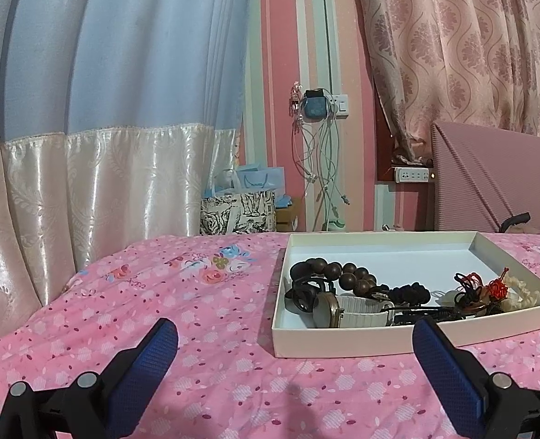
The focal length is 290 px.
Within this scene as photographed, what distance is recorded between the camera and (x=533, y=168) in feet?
2.805

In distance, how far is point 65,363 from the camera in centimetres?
19.3

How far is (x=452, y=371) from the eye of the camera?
5.8cm

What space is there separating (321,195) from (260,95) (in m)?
0.491

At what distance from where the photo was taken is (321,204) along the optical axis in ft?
3.865

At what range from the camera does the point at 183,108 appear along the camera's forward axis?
613 mm

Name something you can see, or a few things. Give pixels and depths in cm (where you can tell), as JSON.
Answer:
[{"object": "dark wooden bead bracelet", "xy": [340, 272]}, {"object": "cream bead bracelet", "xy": [521, 295]}, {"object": "shallow white box tray", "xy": [386, 344], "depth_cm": 21.3}, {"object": "red knotted charm", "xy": [498, 288], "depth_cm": 23.7}, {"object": "white strap", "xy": [365, 319], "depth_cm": 23.1}, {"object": "bedspread", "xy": [201, 316], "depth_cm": 29.5}]

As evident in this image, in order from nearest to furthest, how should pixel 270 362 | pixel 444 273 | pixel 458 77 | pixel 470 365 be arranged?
pixel 470 365
pixel 270 362
pixel 444 273
pixel 458 77

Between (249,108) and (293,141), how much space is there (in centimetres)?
23.3

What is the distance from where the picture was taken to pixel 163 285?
1.164ft

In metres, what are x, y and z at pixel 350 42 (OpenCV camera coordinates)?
(0.310, -0.734, 0.978)

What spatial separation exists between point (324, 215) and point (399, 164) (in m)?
0.384

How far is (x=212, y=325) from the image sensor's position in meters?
0.283

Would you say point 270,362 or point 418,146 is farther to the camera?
point 418,146

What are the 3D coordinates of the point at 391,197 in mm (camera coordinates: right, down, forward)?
(504, -97, 1116)

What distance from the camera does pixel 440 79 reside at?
91.0 centimetres

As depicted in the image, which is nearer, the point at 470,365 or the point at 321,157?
the point at 470,365

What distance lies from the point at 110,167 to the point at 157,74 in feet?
0.811
